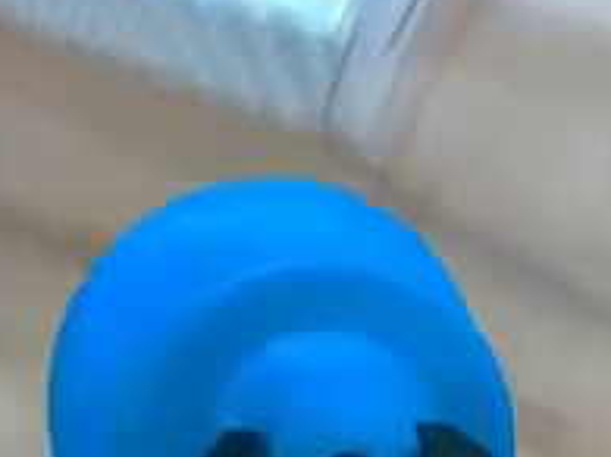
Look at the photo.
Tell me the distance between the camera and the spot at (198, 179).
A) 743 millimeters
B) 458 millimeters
B) 458 millimeters
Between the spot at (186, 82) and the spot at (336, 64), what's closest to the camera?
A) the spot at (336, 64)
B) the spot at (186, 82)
A) the spot at (336, 64)
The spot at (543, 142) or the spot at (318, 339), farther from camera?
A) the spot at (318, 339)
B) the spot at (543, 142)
B) the spot at (543, 142)
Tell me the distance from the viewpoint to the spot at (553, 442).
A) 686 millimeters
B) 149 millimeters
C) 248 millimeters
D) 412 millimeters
D) 412 millimeters
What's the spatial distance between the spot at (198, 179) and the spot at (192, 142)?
18 millimeters
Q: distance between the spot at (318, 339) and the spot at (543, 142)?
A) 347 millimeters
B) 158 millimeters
A) 347 millimeters
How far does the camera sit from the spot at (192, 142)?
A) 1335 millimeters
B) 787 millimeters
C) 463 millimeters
C) 463 millimeters
